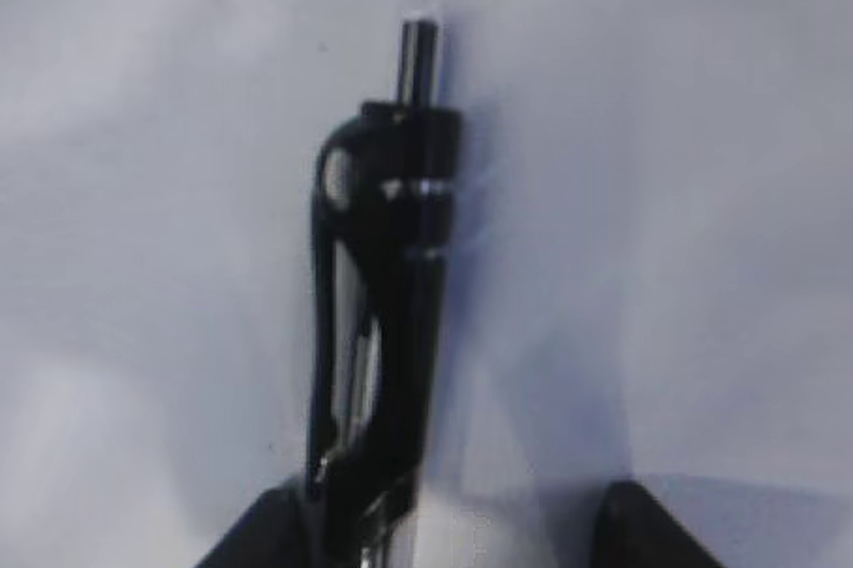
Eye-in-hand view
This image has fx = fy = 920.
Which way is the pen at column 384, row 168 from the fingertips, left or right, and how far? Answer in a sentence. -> It's 0.006 meters left.
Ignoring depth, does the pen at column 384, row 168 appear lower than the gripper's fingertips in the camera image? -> No.
